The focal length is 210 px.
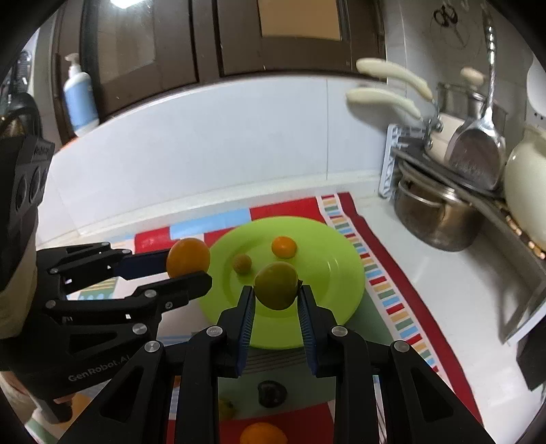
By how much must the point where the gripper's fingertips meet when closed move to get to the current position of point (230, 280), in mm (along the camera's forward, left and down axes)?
(142, 62, 24)

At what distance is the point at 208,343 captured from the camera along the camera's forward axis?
69 millimetres

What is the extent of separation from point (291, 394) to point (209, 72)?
1.572ft

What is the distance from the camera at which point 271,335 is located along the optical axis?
0.651 feet

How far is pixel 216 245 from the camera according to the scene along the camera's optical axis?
30.8 centimetres

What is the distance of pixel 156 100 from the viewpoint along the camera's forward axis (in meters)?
0.250

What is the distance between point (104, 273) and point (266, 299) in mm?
117

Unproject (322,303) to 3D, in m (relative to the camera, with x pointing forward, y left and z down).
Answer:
(0.232, -0.053, 0.080)

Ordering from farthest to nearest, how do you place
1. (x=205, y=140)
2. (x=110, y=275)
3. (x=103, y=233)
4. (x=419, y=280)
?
(x=103, y=233) > (x=205, y=140) > (x=419, y=280) > (x=110, y=275)

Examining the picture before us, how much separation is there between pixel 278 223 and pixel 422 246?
25.3 centimetres

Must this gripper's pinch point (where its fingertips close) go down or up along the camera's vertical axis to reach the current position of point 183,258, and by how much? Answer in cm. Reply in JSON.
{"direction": "up", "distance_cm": 2.0}

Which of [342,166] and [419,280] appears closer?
[419,280]

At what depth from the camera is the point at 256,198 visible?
37.3cm

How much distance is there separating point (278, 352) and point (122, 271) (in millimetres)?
168

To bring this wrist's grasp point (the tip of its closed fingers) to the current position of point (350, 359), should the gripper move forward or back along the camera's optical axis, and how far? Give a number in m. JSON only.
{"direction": "back", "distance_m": 0.069}

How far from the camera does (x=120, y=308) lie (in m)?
0.075

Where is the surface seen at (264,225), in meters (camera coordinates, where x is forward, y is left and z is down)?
(0.339, 0.020, -0.015)

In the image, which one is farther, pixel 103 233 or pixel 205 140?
pixel 103 233

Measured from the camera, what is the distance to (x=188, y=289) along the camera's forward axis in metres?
0.122

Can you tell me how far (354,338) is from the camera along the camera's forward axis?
71mm

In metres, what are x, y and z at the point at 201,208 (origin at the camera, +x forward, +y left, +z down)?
(0.362, 0.136, -0.047)

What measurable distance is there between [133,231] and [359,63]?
1.643ft

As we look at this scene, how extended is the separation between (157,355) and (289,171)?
35.8cm

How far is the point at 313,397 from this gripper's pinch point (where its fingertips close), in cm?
12.7

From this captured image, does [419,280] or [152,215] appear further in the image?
[152,215]

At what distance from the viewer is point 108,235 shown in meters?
0.343

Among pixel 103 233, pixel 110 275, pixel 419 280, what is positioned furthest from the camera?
pixel 103 233
